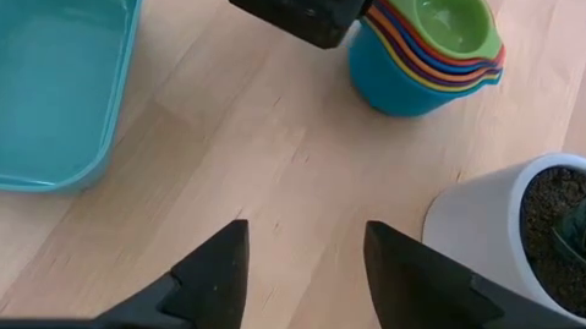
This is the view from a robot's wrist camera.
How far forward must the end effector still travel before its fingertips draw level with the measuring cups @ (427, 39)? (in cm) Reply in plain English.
Along where the gripper points, the separation between its tips and the measuring cups @ (427, 39) is 13.9 cm.
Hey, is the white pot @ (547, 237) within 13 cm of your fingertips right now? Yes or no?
No
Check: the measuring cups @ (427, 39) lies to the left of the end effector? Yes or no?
No
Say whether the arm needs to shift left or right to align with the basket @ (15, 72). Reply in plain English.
Measured against the claw, the basket @ (15, 72) lies left.
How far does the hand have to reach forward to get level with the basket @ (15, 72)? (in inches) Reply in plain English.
The remaining forward travel before the fingers are even with the basket @ (15, 72) is 5.2 in.
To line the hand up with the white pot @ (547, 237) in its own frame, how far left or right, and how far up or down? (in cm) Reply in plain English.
The in-plane displacement from the gripper axis to the white pot @ (547, 237) amounts to 13.9 cm right and 5.2 cm down.
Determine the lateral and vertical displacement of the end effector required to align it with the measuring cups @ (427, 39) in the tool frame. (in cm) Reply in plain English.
The alignment correction needed for the measuring cups @ (427, 39) in the gripper's frame is 8.0 cm right and 4.7 cm up.
